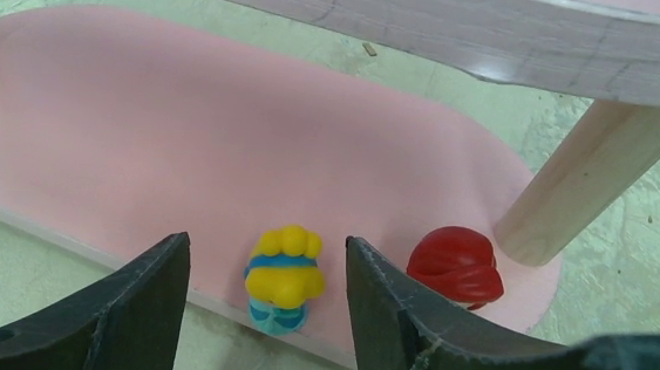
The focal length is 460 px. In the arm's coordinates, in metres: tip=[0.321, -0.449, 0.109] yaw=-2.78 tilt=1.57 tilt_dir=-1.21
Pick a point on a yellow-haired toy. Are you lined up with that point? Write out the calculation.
Yellow-haired toy: at (283, 275)
Going straight down, the gripper lands at: (267, 246)
Error right in the picture ≈ 0.005 m
Error up in the picture ≈ 0.000 m
Picture right, in the arm's axes = (cos(yaw), sin(yaw)) = (cos(-2.78), sin(-2.78)) = (-0.935, -0.354)
Picture up, in the arm's axes = (-sin(yaw), cos(yaw)) = (0.354, -0.935)
Move = error right · picture right + error up · picture up = 0.005 · (-0.935, -0.354) + 0.000 · (0.354, -0.935) = (-0.005, -0.002) m
Target = tip + move = (0.321, -0.449) + (-0.005, -0.002) = (0.316, -0.451) m
Distance to move = √((-0.005)² + (-0.002)²) = 0.005 m
Lined up (within 0.02 m)? 0.005 < 0.02, so yes
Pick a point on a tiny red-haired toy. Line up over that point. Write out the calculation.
Tiny red-haired toy: at (453, 260)
Going straight down, the gripper lands at: (267, 246)
Error right in the picture ≈ 0.069 m
Error up in the picture ≈ 0.008 m (measured in the arm's xy plane; from this camera angle, the point appears below the landing spot)
Picture right, in the arm's axes = (cos(yaw), sin(yaw)) = (cos(-2.78), sin(-2.78)) = (-0.935, -0.354)
Picture up, in the arm's axes = (-sin(yaw), cos(yaw)) = (0.354, -0.935)
Move = error right · picture right + error up · picture up = 0.069 · (-0.935, -0.354) + 0.008 · (0.354, -0.935) = (-0.062, -0.032) m
Target = tip + move = (0.321, -0.449) + (-0.062, -0.032) = (0.259, -0.481) m
Distance to move = √((-0.062)² + (-0.032)²) = 0.070 m
Lined up before moving (within 0.02 m)? 0.070 ≥ 0.02, so no
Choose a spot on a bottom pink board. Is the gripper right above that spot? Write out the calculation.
Bottom pink board: at (109, 129)
Going straight down, the gripper lands at: (267, 246)
Error right in the picture ≈ -0.094 m
Error up in the picture ≈ 0.113 m
Picture right, in the arm's axes = (cos(yaw), sin(yaw)) = (cos(-2.78), sin(-2.78)) = (-0.935, -0.354)
Picture up, in the arm's axes = (-sin(yaw), cos(yaw)) = (0.354, -0.935)
Move = error right · picture right + error up · picture up = -0.094 · (-0.935, -0.354) + 0.113 · (0.354, -0.935) = (0.128, -0.072) m
Target = tip + move = (0.321, -0.449) + (0.128, -0.072) = (0.449, -0.521) m
Distance to move = √(0.128² + (-0.072)²) = 0.147 m
Lined up (within 0.02 m)? 0.147 ≥ 0.02, so no
